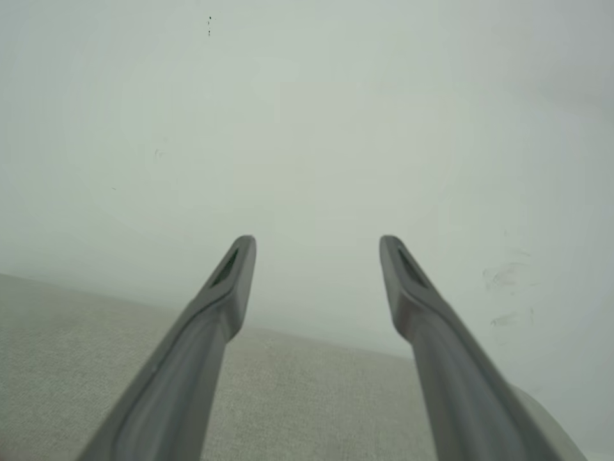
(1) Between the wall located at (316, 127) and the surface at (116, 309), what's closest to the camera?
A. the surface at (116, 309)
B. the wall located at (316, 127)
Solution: A. the surface at (116, 309)
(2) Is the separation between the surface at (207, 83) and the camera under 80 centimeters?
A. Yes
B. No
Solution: A. Yes
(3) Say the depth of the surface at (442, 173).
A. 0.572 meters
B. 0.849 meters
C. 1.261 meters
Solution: A. 0.572 meters
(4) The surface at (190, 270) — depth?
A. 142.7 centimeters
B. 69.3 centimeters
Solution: B. 69.3 centimeters
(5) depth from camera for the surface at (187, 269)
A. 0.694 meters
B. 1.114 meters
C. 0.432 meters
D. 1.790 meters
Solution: A. 0.694 meters
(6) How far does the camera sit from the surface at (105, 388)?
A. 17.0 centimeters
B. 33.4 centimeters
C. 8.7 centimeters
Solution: B. 33.4 centimeters
